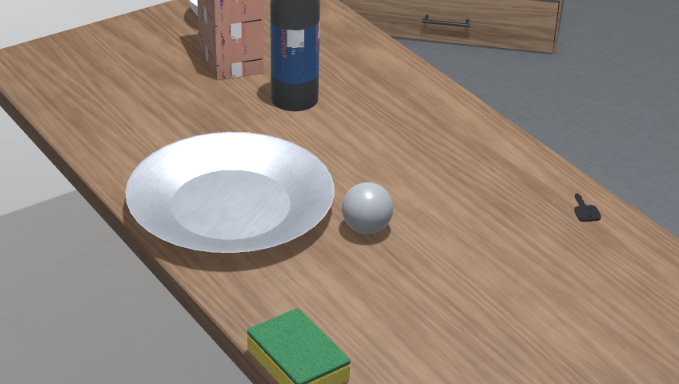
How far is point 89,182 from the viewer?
1.62 m

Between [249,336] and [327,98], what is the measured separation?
48.4 cm

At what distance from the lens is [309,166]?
1.62 m

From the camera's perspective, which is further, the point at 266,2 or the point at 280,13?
the point at 266,2

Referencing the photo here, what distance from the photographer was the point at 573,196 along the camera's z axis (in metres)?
1.62

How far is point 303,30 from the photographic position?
66.52 inches

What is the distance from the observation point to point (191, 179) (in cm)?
162.2

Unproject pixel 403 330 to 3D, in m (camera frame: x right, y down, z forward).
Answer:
(0.065, 0.140, 1.422)

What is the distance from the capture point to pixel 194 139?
1.66 m

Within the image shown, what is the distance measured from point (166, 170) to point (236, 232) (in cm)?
13.5

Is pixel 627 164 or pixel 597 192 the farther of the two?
pixel 627 164

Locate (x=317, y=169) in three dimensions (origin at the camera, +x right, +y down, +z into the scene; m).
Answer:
(-0.025, -0.026, 1.615)

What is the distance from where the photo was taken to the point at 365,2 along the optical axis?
3779 millimetres

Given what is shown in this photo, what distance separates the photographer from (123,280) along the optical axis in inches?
91.71

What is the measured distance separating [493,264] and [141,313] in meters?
1.02

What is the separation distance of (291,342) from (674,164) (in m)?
2.19

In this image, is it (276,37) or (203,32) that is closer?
(276,37)
